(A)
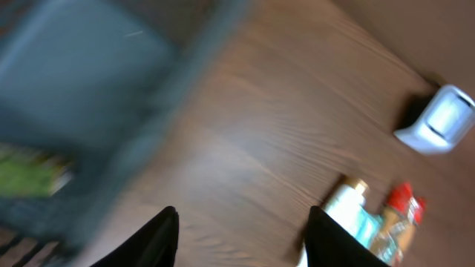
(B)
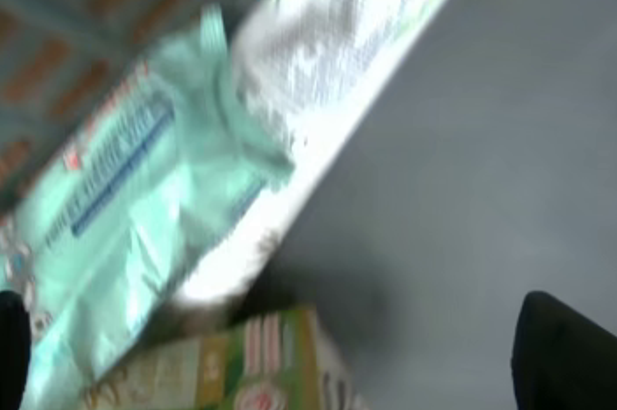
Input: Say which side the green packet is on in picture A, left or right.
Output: Left
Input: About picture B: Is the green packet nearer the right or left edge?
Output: Left
